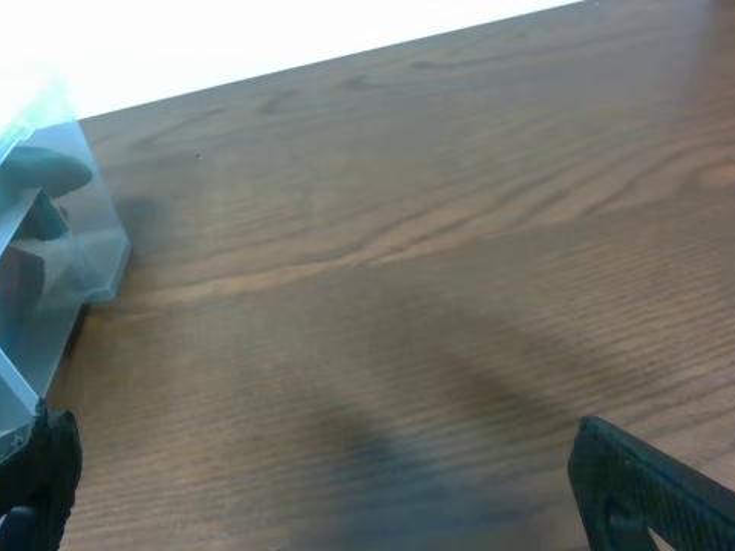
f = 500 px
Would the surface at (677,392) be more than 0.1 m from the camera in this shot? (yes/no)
Yes
